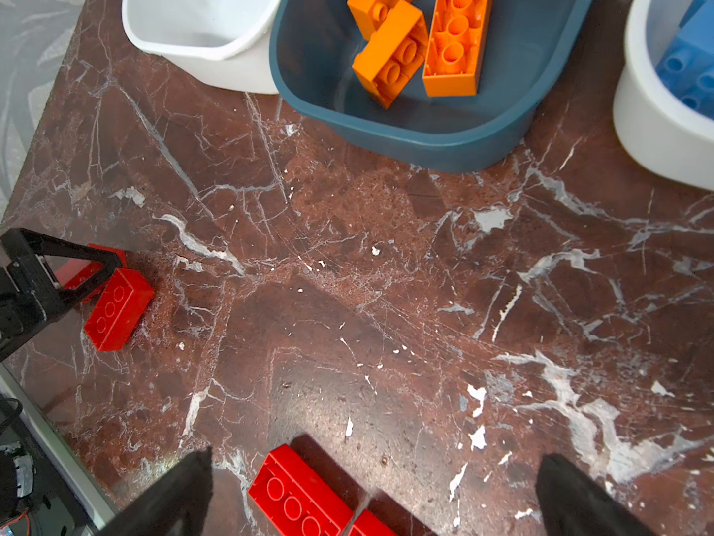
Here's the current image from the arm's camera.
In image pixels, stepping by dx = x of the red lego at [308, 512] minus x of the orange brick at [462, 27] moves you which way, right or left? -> left
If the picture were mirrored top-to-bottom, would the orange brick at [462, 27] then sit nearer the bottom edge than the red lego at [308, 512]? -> yes
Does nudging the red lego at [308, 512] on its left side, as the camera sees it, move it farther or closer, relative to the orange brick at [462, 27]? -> closer
